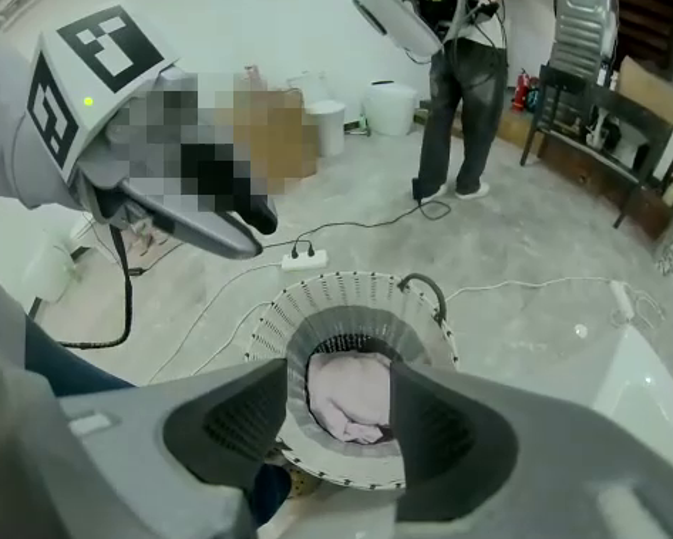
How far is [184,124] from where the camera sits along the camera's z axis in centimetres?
12.3

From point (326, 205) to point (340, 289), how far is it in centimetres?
94.9

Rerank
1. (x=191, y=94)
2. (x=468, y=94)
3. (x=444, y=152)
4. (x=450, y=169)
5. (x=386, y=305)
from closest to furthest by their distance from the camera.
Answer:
(x=191, y=94), (x=386, y=305), (x=468, y=94), (x=444, y=152), (x=450, y=169)

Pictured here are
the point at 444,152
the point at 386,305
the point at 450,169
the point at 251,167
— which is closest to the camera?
the point at 251,167

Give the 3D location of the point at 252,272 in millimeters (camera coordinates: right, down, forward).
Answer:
(-441, 17, 1090)

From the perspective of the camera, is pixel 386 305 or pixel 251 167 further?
pixel 386 305

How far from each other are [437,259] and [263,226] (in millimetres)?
965

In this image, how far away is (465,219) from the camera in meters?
1.111

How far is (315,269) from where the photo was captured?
105.1 cm

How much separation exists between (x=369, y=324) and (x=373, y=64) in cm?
261.5

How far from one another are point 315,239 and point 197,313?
0.739 m

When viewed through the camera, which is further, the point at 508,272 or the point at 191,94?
the point at 508,272

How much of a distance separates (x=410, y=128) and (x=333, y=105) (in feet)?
3.071

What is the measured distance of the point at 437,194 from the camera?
49.44 inches

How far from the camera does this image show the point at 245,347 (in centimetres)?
86.1

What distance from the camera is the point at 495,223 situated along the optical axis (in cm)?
105.4

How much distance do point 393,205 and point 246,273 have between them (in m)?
0.944

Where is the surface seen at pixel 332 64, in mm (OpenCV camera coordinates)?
(-47, -2002, 1596)

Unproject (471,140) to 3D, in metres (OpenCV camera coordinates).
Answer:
(0.710, -0.671, 0.901)

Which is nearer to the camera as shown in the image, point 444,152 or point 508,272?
point 508,272

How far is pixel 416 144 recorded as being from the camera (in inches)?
70.96

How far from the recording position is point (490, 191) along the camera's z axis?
1.245m

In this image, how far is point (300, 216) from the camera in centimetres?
132.2
